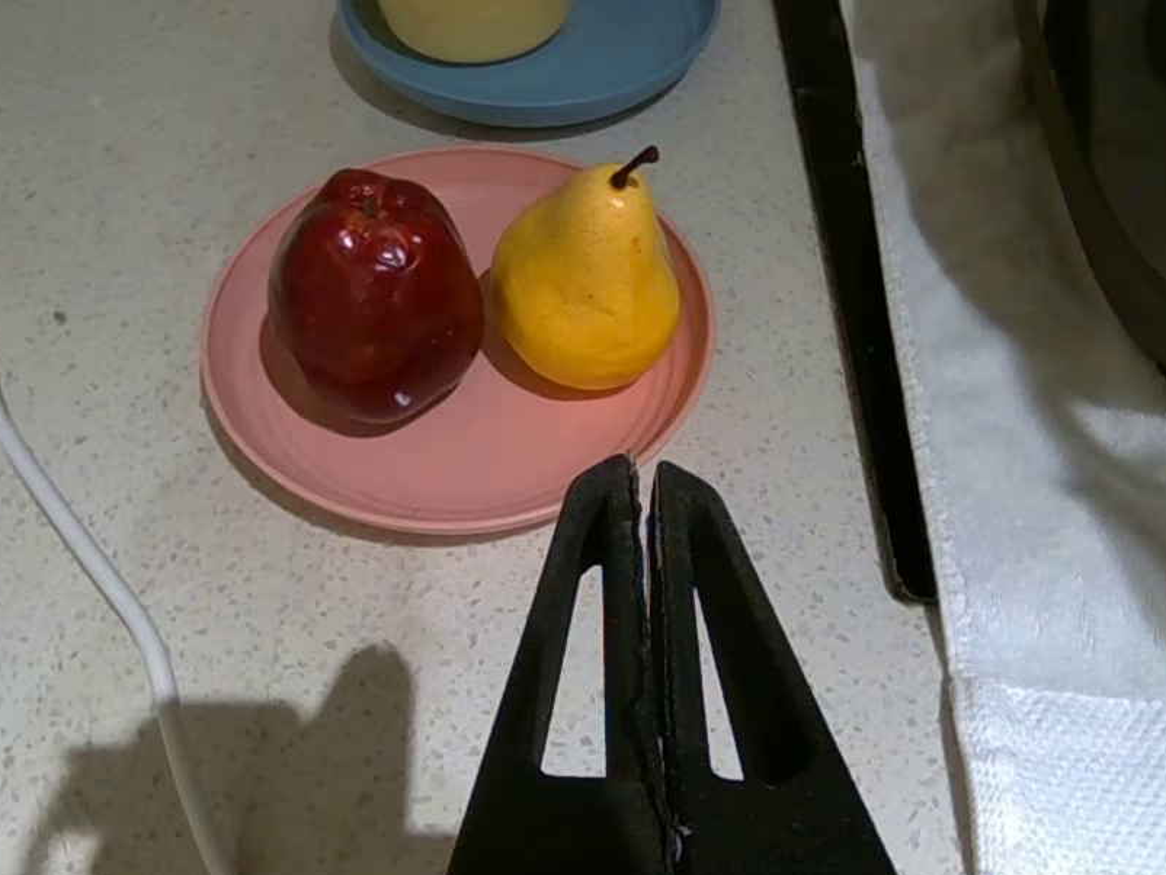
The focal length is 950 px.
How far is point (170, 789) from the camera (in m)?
0.284
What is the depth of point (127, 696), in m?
0.298
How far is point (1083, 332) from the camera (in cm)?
37.1
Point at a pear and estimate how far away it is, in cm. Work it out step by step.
Location: (585, 285)
Edge pixels: (569, 179), (601, 388)
Span in the image = sqrt((601 - 569)^2 + (388 - 179)^2) = 211 px
Actual span: about 7.3 cm
Depth = focal length * actual span / span in the image = 950 * 7.3 / 211 = 32.9 cm
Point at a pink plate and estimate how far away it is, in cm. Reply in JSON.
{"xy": [461, 474], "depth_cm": 33.9}
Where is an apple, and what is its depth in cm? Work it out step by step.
Location: (371, 292)
Edge pixels: (310, 201), (444, 393)
Span in the image = sqrt((444 - 310)^2 + (393 - 201)^2) = 234 px
Actual span: about 7.6 cm
Depth = focal length * actual span / span in the image = 950 * 7.6 / 234 = 30.9 cm
